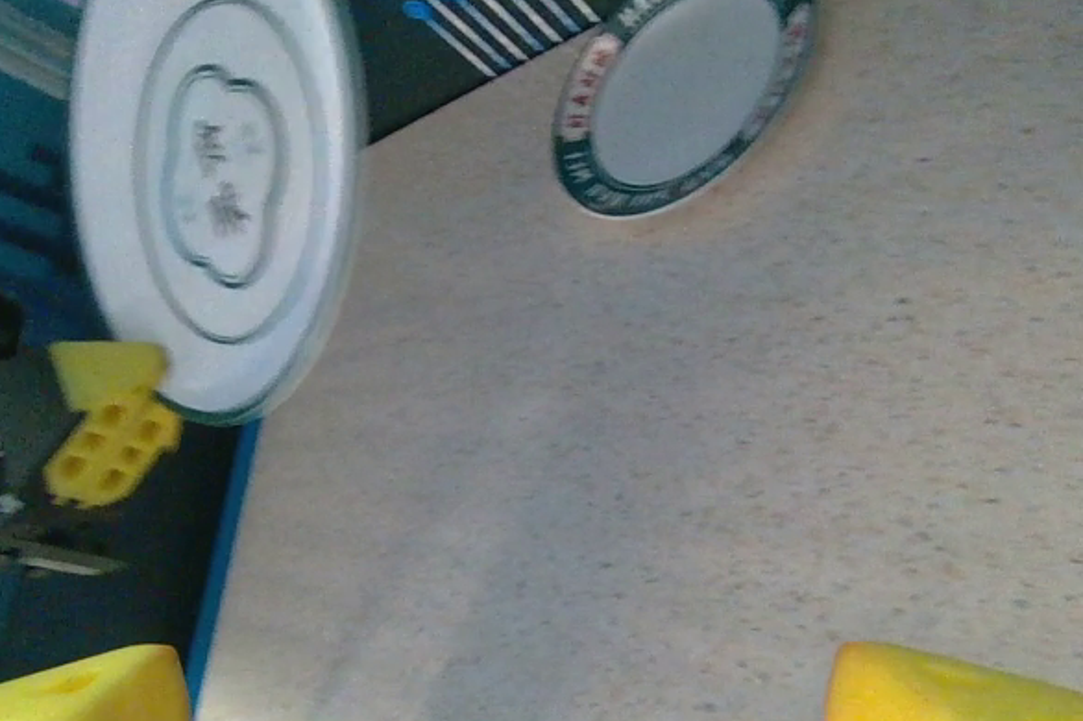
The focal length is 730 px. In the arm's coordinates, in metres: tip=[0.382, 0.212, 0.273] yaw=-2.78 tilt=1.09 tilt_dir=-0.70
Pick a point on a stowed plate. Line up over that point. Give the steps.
Stowed plate: at (219, 119)
Where the gripper would land: (990, 712)
Offset right in the picture ≈ -0.132 m
Offset up in the picture ≈ 0.192 m
Picture right, in the arm's axes = (cos(yaw), sin(yaw)) = (cos(-2.78), sin(-2.78)) = (-0.935, -0.354)
Picture up, in the arm's axes = (-sin(yaw), cos(yaw)) = (0.354, -0.935)
Move = offset right × picture right + offset up × picture up = -0.132 × (-0.935, -0.354) + 0.192 × (0.354, -0.935) = (0.191, -0.133) m
Goal = tip + move = (0.382, 0.212) + (0.191, -0.133) = (0.573, 0.079) m
Length of the move = √(0.191² + (-0.133)²) = 0.233 m
Lined up before the move (within 0.02 m)? 0.233 ≥ 0.02, so no
